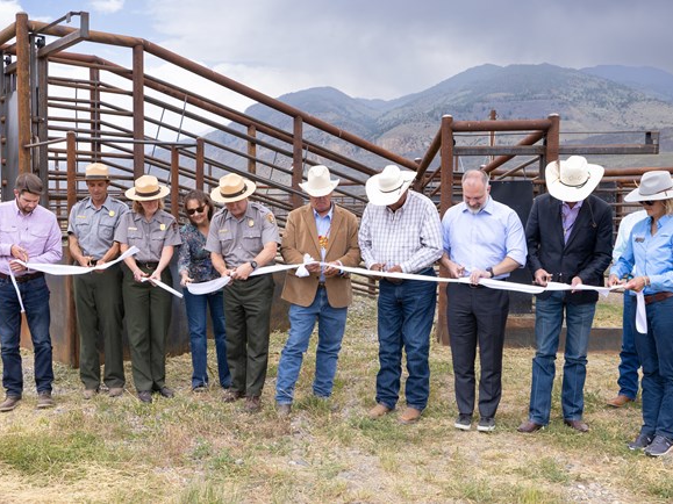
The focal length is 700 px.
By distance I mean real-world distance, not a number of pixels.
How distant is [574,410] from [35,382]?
166 inches

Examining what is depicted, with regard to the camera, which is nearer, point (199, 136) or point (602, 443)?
point (602, 443)

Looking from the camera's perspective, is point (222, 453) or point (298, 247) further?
point (298, 247)

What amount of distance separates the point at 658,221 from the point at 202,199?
10.9ft

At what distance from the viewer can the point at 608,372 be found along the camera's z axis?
6.45 m

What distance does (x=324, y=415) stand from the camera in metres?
5.06

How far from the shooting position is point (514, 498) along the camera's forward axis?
3.66 m

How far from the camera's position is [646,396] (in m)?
4.48

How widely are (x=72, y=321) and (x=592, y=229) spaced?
14.9ft

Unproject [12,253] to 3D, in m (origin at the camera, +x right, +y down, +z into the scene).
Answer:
(-2.37, 0.01, 5.11)

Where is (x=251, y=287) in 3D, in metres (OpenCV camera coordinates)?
(-0.63, 0.26, 5.18)

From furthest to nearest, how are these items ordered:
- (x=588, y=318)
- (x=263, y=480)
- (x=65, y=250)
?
(x=65, y=250) → (x=588, y=318) → (x=263, y=480)

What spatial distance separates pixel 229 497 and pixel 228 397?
5.96ft

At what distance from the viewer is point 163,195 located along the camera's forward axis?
17.8 ft

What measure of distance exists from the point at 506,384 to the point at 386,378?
131cm

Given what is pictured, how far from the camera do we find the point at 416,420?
196 inches

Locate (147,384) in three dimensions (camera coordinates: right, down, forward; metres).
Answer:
(-1.49, 1.05, 5.51)

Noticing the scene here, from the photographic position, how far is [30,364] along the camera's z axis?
671 centimetres

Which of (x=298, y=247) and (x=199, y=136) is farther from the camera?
(x=199, y=136)

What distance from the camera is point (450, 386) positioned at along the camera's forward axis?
19.4 feet

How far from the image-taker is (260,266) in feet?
17.0

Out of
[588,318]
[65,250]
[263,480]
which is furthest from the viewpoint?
[65,250]

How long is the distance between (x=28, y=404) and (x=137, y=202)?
1761 millimetres
